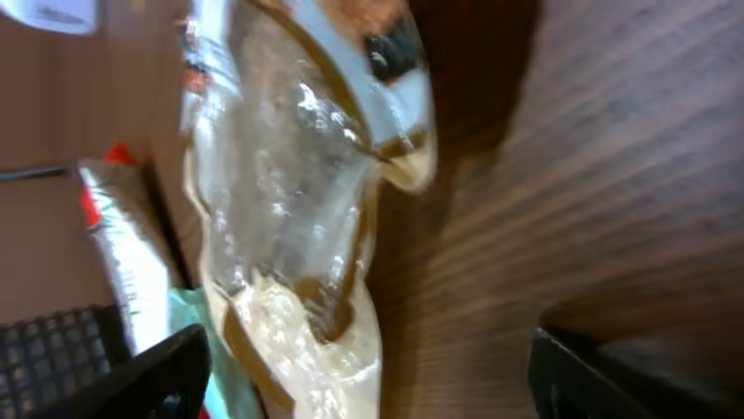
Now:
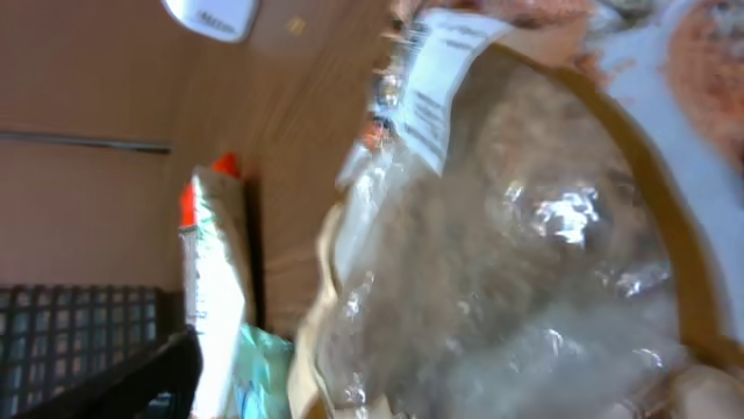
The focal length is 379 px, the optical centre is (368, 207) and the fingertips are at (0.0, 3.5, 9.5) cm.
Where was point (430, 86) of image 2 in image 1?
[211, 31]
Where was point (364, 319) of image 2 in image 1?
[231, 225]
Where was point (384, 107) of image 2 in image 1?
[195, 55]
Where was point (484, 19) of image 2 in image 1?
out of view
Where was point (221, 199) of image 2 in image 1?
[118, 185]
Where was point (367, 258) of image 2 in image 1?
[220, 180]
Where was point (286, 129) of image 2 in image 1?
[159, 105]
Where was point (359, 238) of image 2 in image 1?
[211, 167]
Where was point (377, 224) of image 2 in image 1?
[219, 152]
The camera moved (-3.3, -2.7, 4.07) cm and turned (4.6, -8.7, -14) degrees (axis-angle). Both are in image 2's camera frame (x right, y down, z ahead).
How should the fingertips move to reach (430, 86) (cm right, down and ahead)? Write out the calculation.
Same point in image 1: (211, 31)
Lens distortion: small
Without the rotation = (211, 31) rotated by (-4.6, 8.7, 14) degrees = (318, 49)
Parallax in x = 318 - 430 = -112 px
Pixels from centre = 318 - 368 = -50 px
Depth = (focal length * move right - pixels from centre * move ahead) / parallax = (379 * (-3.3) - (-50) * 4.07) / (-112) = (-1250.7 - (-203.5)) / (-112) = -1047.2 / (-112) = 9.3 cm
Right of the camera = (x - centre x) * depth / focal length = (430 - 368) * 9.3 / 379 = 1.5 cm
Down from the camera = (y - centre y) * depth / focal length = (86 - 207) * 9.3 / 379 = -3.0 cm
From the fingertips = (right, down, depth) - fingertips = (1.5, -3.0, 9.3) - (0.0, 3.5, 9.5) = (1.5, -6.5, -0.2) cm
Between the fingers? no
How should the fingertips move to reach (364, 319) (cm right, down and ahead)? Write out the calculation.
Same point in image 1: (231, 225)
Lens distortion: small
Without the rotation = (231, 225) rotated by (-4.6, 8.7, 14) degrees = (288, 228)
Parallax in y = 228 - 319 = -91 px
Pixels from centre = 228 - 207 = 21 px
Depth = (focal length * move down - pixels from centre * move ahead) / parallax = (379 * (-2.7) - 21 * 4.07) / (-91) = (-1023.3 - 85.47) / (-91) = -1108.77 / (-91) = 12.2 cm
Right of the camera = (x - centre x) * depth / focal length = (364 - 368) * 12.2 / 379 = -0.1 cm
Down from the camera = (y - centre y) * depth / focal length = (319 - 207) * 12.2 / 379 = 3.6 cm
From the fingertips = (right, down, depth) - fingertips = (-0.1, 3.6, 12.2) - (0.0, 3.5, 9.5) = (-0.1, 0.1, 2.7) cm
Between the fingers? no
